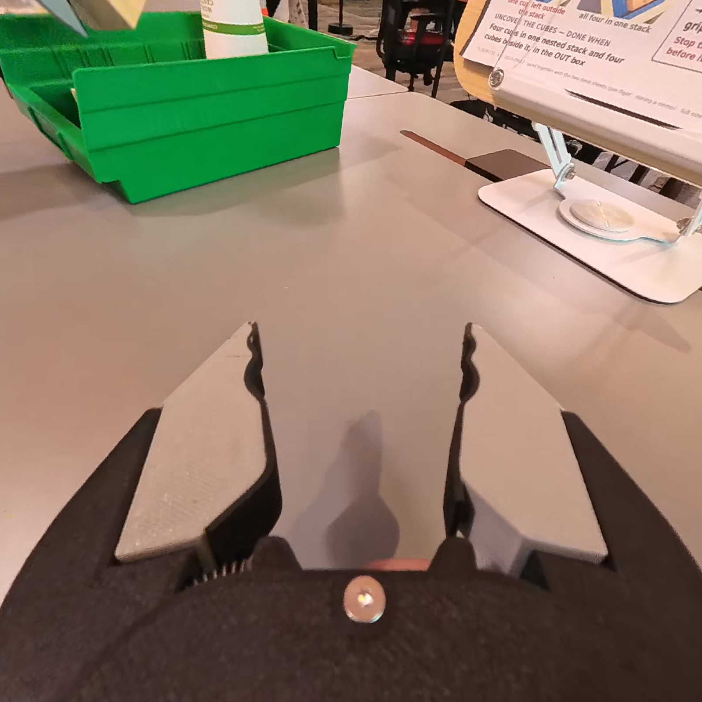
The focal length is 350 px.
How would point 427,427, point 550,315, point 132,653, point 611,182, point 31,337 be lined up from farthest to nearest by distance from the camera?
1. point 611,182
2. point 550,315
3. point 31,337
4. point 427,427
5. point 132,653

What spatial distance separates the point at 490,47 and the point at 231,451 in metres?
0.379

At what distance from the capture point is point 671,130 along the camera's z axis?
221 mm

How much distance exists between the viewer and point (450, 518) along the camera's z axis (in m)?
0.140

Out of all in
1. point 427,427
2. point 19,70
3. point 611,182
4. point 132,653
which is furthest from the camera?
point 611,182

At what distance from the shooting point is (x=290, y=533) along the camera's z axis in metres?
0.161

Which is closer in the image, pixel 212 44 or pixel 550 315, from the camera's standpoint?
pixel 550 315

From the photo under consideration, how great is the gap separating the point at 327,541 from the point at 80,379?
170mm

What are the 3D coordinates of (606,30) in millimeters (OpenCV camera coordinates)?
(178, -221, 243)

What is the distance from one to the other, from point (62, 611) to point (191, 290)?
0.241m

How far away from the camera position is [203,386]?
0.098 meters

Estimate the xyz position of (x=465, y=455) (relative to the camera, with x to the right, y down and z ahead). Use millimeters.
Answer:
(25, 23, 75)

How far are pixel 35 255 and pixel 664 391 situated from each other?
466 millimetres

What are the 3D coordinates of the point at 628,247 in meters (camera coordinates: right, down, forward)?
(0.274, -0.101, 0.340)

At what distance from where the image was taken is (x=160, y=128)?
1.022 feet

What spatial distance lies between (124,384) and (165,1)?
147.1cm

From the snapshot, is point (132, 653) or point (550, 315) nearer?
point (132, 653)

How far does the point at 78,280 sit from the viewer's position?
0.267m

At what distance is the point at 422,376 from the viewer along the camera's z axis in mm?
225

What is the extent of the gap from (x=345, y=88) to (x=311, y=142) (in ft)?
0.225

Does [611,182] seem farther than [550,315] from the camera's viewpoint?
Yes

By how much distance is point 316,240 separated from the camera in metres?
0.320

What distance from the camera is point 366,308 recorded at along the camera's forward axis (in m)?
0.265
